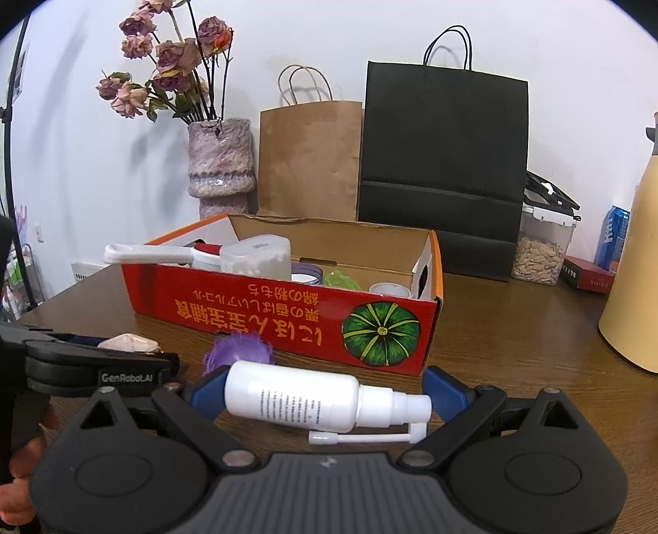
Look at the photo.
> Identify whichever of the white spray bottle near (313, 401) and pixel (377, 373) lies farther from the camera.
Probably pixel (377, 373).
> Of the red cardboard box near (288, 321) and the seed jar near (543, 247), which has the smaller depth?
the red cardboard box
> Next, the distance between the red cardboard box near (288, 321) and the black bag near (444, 164). Use cm.
32.9 centimetres or so.
> farther from camera: the black bag near (444, 164) than the brown bag near (311, 160)?
nope
> What's the camera depth reading for the vase near (220, 160)? Use cm.
Somewhere near 48.0 centimetres.
